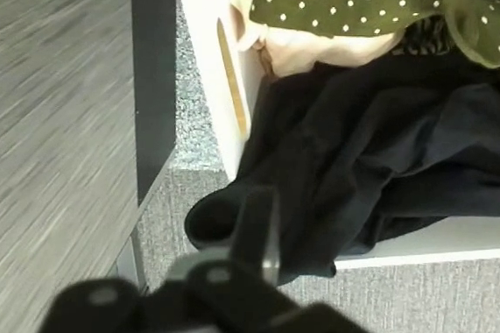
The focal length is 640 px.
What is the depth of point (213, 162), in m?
1.430
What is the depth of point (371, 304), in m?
1.544
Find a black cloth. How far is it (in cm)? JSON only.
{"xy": [388, 150], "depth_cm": 44.6}
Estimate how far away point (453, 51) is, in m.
0.495
